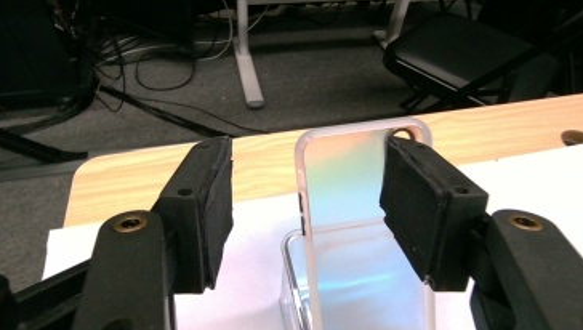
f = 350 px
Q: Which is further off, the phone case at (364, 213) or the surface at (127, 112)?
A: surface at (127, 112)
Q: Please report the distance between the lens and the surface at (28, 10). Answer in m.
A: 1.036
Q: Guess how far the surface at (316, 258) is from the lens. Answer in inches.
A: 7.5
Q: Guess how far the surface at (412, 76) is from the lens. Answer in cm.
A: 89.0
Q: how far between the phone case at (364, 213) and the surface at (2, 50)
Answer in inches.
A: 54.1
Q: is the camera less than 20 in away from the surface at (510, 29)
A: No
